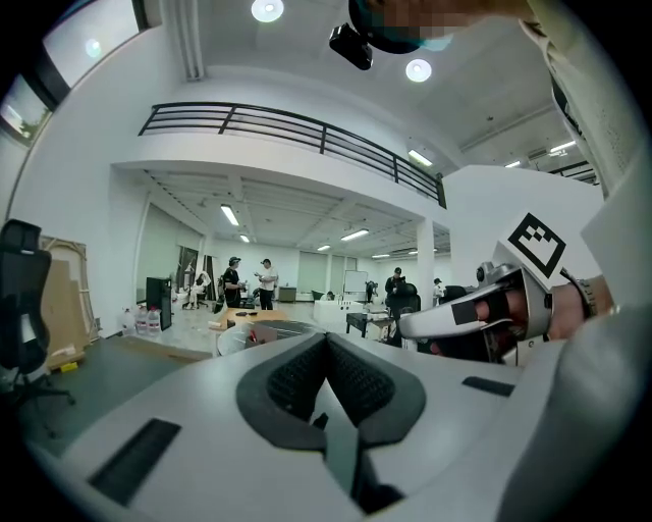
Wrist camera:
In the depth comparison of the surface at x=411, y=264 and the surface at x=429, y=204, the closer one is the surface at x=429, y=204.
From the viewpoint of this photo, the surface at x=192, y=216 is 3.99 m away.
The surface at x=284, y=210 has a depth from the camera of 3.64 m.
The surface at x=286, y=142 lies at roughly 2.13 m from the camera.
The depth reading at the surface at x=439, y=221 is 3.12 m.
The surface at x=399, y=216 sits 3.70 m from the camera.
